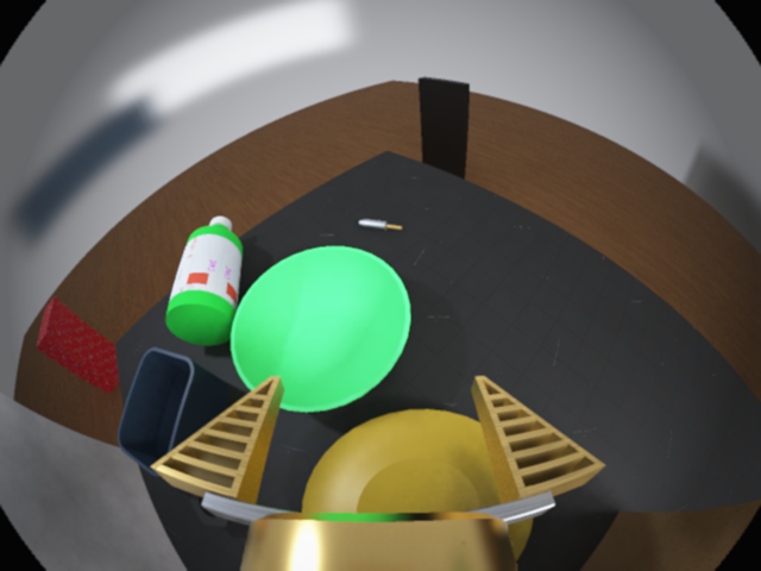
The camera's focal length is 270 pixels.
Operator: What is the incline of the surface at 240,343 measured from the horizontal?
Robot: 71°
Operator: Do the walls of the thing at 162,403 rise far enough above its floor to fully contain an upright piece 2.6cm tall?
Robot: Yep
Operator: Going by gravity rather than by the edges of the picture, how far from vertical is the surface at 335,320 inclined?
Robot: 90°
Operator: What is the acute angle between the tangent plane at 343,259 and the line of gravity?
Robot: 21°
